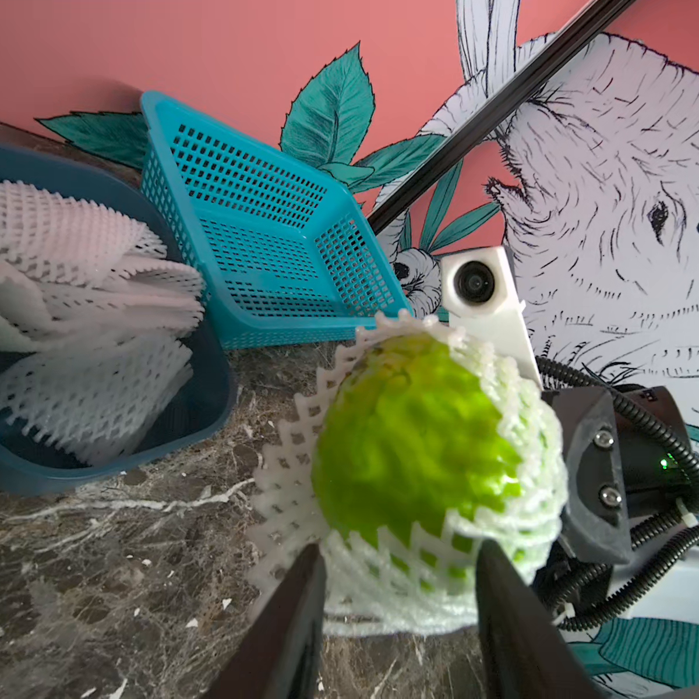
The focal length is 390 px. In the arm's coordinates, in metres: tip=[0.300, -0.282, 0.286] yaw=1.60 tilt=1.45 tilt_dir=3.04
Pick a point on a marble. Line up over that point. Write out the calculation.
Marble: pixel (87, 593)
Where the gripper would land: (374, 572)
Error right in the image: about -0.006 m
Error up in the image: about 0.065 m (as if seen from straight overhead; perspective puts the point's pixel below the landing spot)
Image right, in the arm's axes = (cos(yaw), sin(yaw)) = (cos(1.60), sin(1.60)) = (-0.029, 1.000)
Image up, in the arm's axes = (-sin(yaw), cos(yaw)) = (-1.000, -0.029)
Move = error right * image right + error up * image up = -0.006 * (-0.029, 1.000) + 0.065 * (-1.000, -0.029) = (-0.065, -0.008) m
Target = tip + move = (0.300, -0.282) + (-0.065, -0.008) = (0.235, -0.290) m
Length of the move = sqrt((-0.065)^2 + (-0.008)^2) = 0.065 m
Lined up before moving (within 0.02 m)? 0.065 >= 0.02, so no
